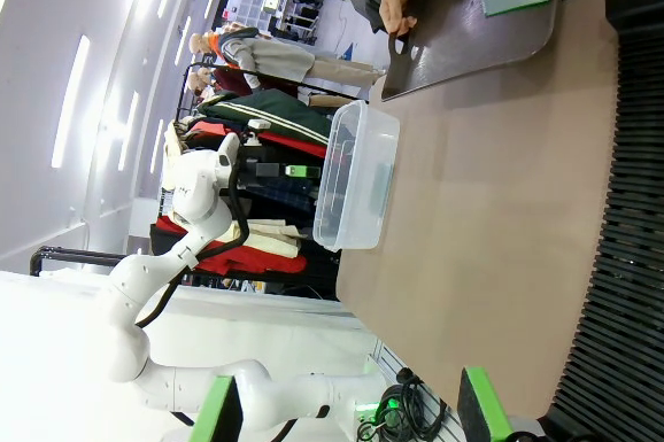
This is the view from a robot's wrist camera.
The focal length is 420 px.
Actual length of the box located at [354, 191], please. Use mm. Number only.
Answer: 294
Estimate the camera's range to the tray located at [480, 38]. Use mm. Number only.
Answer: 494
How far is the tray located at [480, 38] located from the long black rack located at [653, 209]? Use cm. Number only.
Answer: 34.0
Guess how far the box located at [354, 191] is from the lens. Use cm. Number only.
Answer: 82.0
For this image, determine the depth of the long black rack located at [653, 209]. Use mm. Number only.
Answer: 298
